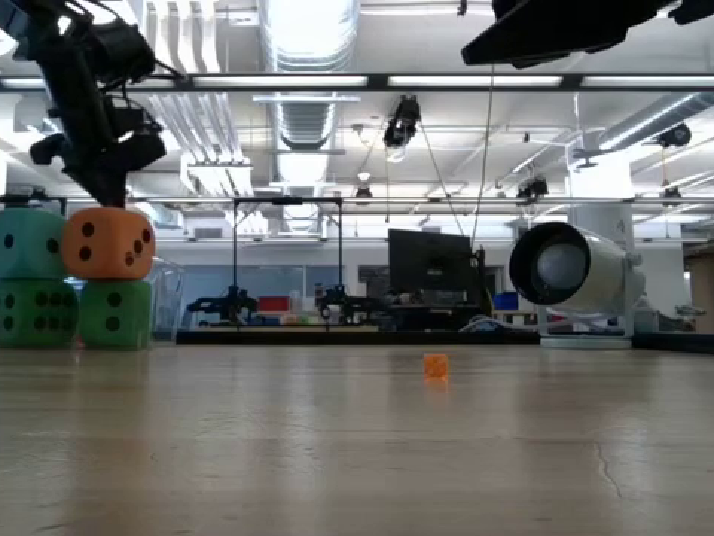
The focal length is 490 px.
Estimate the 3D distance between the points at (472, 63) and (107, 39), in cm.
44.4
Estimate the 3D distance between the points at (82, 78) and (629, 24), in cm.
51.8
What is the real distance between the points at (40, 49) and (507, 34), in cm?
46.9
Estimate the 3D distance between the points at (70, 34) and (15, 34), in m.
0.058
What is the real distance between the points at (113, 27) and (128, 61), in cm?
4.9
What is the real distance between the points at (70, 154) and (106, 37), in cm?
14.6
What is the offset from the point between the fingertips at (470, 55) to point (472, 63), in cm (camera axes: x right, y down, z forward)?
0.2, 0.4, 0.2
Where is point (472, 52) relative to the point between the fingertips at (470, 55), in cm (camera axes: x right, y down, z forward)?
-0.1, 0.0, -0.5
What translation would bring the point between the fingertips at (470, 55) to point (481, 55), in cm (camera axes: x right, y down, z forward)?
0.5, 0.2, -0.5
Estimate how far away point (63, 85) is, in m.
0.548
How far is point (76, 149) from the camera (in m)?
0.589
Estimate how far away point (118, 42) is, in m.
0.580
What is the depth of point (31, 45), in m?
0.518
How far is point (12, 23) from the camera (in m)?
0.535
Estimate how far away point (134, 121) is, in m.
0.636
